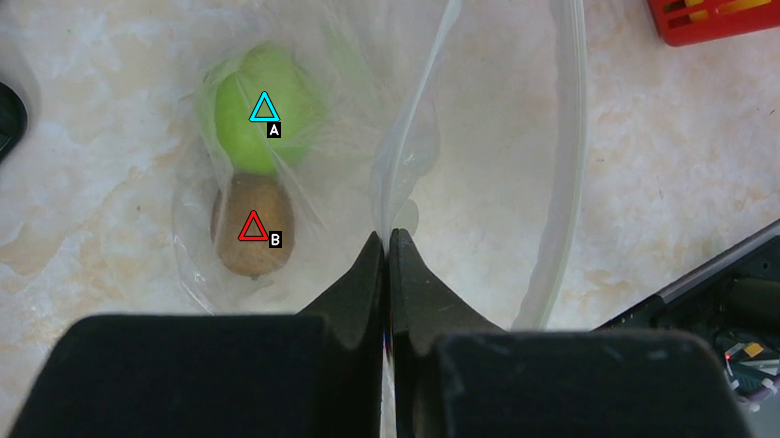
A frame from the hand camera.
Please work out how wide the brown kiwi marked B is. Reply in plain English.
5 cm wide.
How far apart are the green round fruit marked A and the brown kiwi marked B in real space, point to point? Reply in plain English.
~8 cm
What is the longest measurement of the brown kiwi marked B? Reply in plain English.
It comes to about 7 cm.
